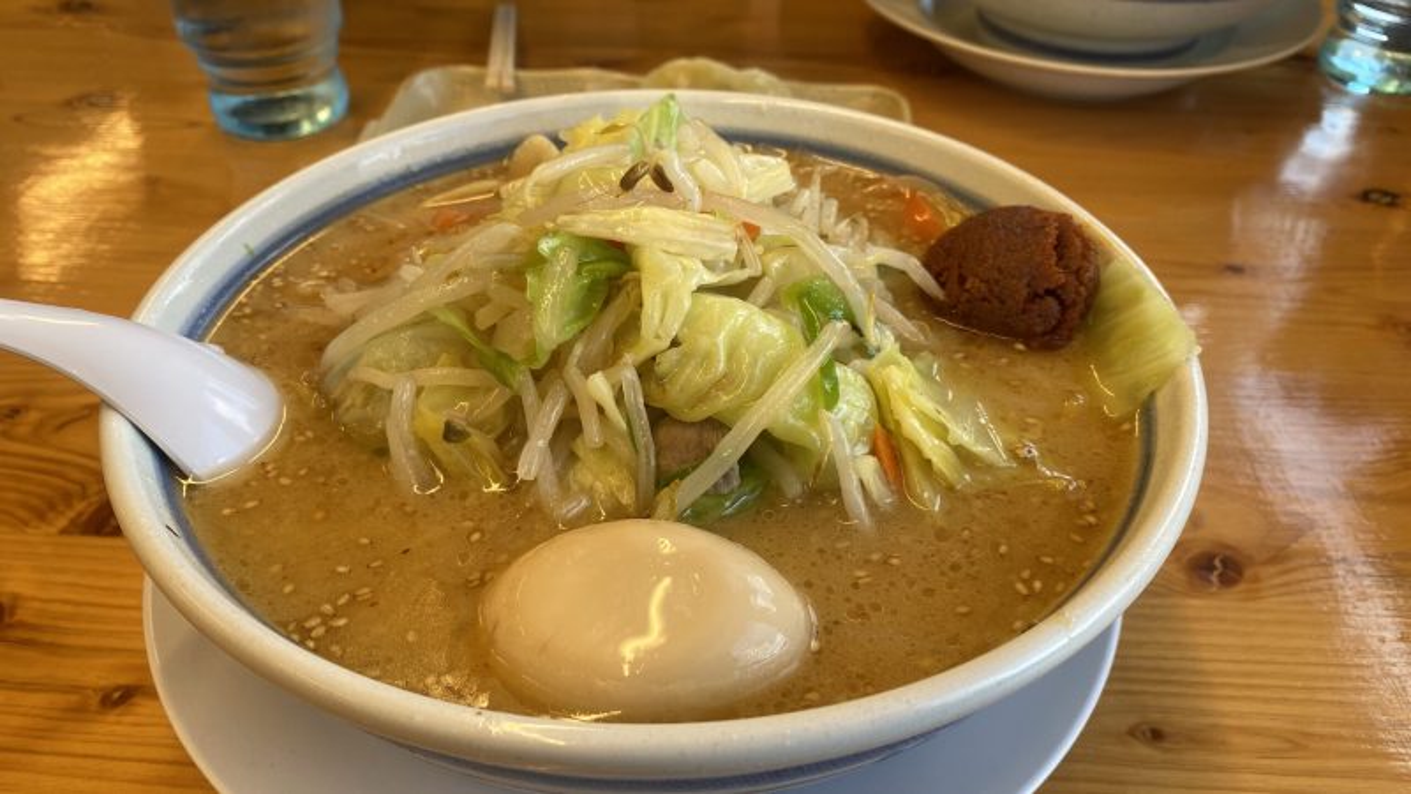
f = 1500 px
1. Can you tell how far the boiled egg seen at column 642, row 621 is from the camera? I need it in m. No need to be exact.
About 0.24 meters.
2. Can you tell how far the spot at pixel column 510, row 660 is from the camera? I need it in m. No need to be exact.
About 0.24 meters.
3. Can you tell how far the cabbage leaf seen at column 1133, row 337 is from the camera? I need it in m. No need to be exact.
About 0.30 meters.
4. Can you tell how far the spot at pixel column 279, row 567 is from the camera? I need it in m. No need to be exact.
About 0.26 meters.
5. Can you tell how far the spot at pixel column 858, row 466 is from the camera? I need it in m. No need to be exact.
About 0.28 meters.
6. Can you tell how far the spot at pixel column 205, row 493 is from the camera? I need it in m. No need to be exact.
About 0.27 meters.
